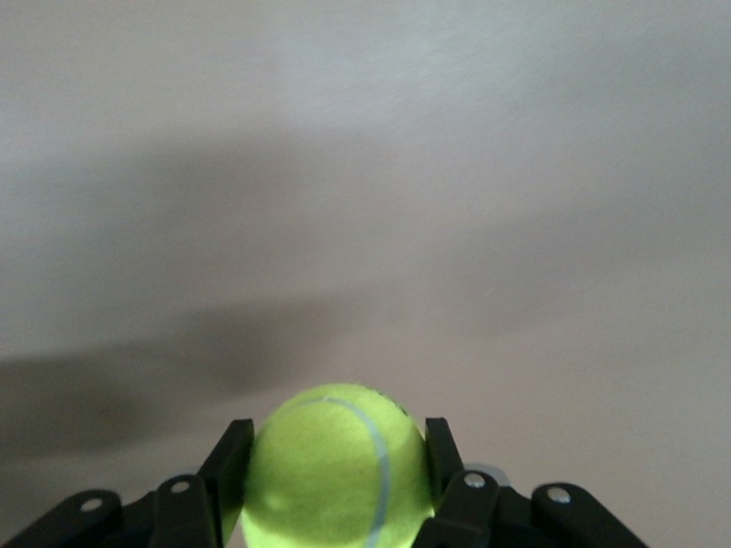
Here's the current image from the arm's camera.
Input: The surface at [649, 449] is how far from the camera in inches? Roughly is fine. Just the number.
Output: 15
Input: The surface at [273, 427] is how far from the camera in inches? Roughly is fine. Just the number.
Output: 6
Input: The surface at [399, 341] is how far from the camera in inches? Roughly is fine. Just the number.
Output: 12
